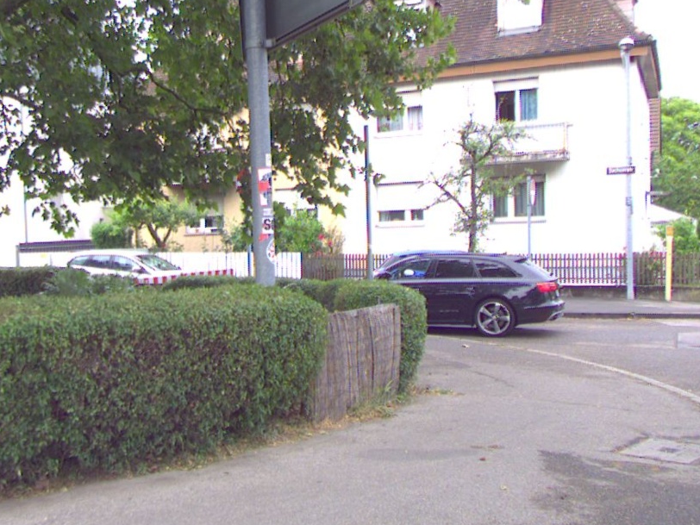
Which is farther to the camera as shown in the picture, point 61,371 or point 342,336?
point 342,336

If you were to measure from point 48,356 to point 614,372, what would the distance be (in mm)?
7576

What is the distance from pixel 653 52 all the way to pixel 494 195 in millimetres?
5843

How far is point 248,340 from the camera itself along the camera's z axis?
5.54 metres

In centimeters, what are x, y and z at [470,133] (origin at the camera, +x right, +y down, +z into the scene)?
(315, -338, 2423)

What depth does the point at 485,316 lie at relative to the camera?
16034mm

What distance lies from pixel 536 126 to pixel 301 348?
69.8ft

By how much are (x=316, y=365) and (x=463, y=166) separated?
752 inches

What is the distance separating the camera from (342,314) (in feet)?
23.5

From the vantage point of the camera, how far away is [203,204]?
11.3 metres

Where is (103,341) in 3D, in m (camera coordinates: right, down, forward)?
(-1.37, 0.43, 4.62)

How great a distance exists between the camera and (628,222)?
86.9ft

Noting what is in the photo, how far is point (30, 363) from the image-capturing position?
4338mm

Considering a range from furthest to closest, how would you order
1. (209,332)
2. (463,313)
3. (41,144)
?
1. (463,313)
2. (41,144)
3. (209,332)

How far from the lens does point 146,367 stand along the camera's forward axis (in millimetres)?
4956

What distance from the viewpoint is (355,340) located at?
7297 millimetres

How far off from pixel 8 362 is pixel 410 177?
24.9 m

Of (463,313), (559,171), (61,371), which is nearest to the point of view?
(61,371)

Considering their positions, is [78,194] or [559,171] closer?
[78,194]

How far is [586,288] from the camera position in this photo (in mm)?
23131

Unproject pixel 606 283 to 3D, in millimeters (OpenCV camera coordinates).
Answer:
(6259, 499, 22963)

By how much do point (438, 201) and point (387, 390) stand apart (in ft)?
68.8

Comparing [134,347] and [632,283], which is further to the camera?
[632,283]
